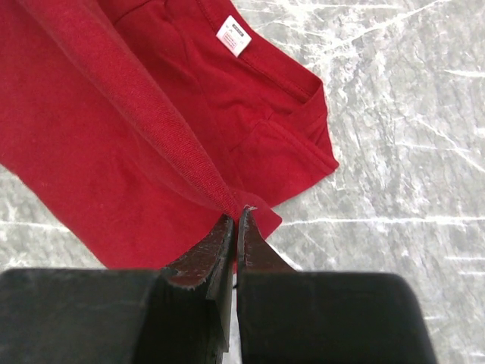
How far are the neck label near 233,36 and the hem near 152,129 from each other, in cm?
The estimated distance from the hem near 152,129 to the neck label near 233,36 is 15.9 cm.
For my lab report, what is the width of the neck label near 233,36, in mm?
Measured across, the neck label near 233,36 comes to 28 mm.
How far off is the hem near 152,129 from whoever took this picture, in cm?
The camera is separated from the hem near 152,129 by 12.9 cm.
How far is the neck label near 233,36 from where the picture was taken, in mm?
In camera coordinates, the neck label near 233,36 has a depth of 249 mm.
